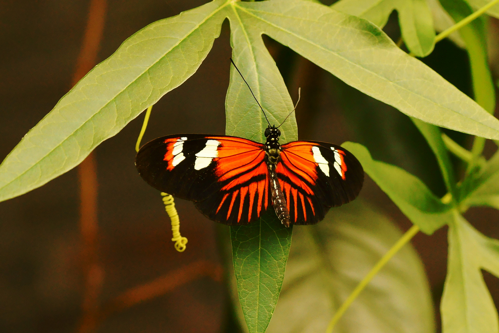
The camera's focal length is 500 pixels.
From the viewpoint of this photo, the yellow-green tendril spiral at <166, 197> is 0.171 metres away.
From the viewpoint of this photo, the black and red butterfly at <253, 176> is 0.158 metres away.
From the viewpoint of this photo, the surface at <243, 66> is 0.162 metres away.
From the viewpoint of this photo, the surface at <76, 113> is 0.139 metres away.
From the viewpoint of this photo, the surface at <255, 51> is 0.166 metres away.
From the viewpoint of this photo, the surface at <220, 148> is 0.152 metres away.
